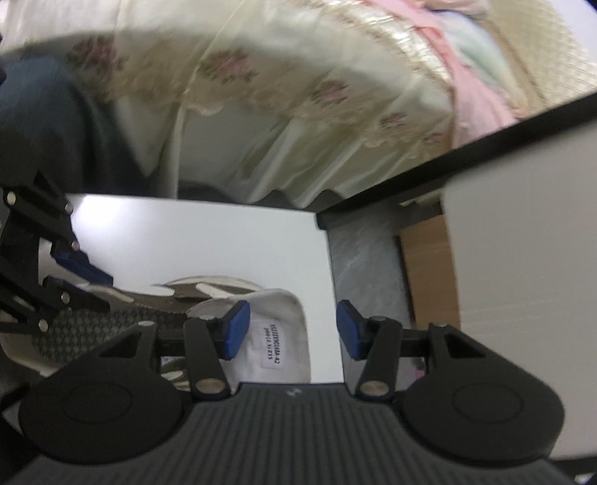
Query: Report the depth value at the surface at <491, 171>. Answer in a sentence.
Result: The depth of the surface at <491, 171> is 201 millimetres.
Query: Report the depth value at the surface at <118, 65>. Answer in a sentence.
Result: The depth of the surface at <118, 65> is 218 millimetres.
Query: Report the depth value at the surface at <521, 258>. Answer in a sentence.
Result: The depth of the surface at <521, 258> is 177 millimetres.
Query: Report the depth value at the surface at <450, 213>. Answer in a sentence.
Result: The depth of the surface at <450, 213> is 240 millimetres.
